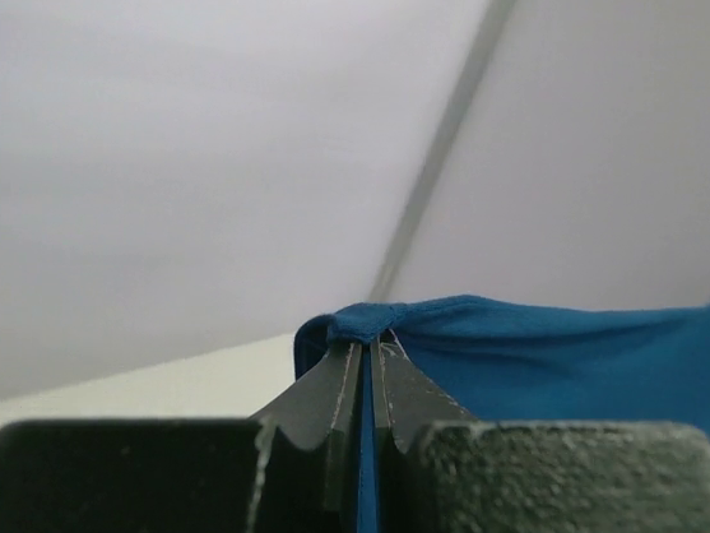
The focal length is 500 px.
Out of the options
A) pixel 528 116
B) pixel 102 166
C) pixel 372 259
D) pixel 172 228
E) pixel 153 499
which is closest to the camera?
pixel 153 499

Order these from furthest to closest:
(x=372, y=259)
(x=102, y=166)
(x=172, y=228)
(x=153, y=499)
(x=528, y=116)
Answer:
(x=372, y=259)
(x=528, y=116)
(x=172, y=228)
(x=102, y=166)
(x=153, y=499)

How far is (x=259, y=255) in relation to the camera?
910mm

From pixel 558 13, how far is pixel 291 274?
675 mm

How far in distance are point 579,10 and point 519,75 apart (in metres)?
0.140

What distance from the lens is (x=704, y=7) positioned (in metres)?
0.706

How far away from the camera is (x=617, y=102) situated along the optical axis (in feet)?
2.645

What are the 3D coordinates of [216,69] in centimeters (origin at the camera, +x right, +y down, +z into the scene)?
(-18.2, -25.6, 66.1)

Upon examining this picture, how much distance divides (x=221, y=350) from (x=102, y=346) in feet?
0.750

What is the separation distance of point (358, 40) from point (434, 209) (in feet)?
1.452

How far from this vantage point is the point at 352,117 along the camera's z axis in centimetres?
85.4

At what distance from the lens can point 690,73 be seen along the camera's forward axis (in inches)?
28.64

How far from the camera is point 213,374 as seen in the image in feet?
3.053

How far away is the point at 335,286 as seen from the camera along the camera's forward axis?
3.658 ft

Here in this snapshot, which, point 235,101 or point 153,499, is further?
point 235,101

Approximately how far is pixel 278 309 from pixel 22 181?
1.736 ft

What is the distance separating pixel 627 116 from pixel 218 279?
2.416ft

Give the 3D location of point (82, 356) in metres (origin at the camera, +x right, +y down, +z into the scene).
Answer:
(-0.435, 0.144, 0.805)

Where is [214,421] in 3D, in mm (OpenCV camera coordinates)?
(-10, 11, 35)

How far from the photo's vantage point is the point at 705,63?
0.713 m

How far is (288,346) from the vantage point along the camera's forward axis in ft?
3.489

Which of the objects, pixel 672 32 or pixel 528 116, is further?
pixel 528 116
